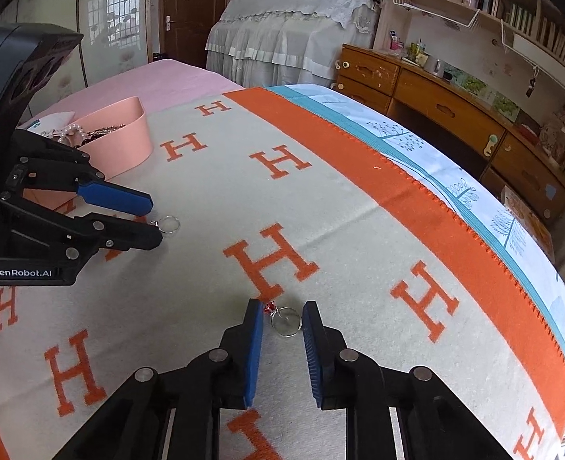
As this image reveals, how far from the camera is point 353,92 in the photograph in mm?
1174

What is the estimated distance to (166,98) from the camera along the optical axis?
2.233 ft

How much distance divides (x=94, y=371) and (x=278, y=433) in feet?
0.419

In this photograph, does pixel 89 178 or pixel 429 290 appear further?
pixel 429 290

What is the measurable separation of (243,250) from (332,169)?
0.129 metres

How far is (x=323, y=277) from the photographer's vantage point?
6.53 inches

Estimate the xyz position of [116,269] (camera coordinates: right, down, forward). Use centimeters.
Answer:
(-13.1, 2.9, 15.6)

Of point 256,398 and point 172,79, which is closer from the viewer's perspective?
point 256,398

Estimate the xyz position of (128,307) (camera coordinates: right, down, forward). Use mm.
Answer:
(-110, 54, 140)

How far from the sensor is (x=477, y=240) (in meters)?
0.197

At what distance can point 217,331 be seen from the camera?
137mm

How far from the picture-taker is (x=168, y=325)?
13.6 centimetres

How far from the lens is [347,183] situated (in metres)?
0.227

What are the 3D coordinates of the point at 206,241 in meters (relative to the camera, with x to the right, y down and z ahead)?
(-0.058, 0.008, 0.178)

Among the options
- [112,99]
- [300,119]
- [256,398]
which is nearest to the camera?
[256,398]

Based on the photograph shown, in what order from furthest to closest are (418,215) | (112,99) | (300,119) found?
1. (112,99)
2. (300,119)
3. (418,215)

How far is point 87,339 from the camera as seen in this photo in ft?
0.384

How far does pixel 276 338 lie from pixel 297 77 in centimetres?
170.8

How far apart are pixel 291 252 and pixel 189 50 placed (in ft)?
11.940

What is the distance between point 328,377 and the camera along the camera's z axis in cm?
6.6

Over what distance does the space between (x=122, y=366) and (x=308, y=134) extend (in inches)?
11.76

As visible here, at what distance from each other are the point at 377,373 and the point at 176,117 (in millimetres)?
374

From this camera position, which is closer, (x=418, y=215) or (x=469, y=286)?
(x=469, y=286)
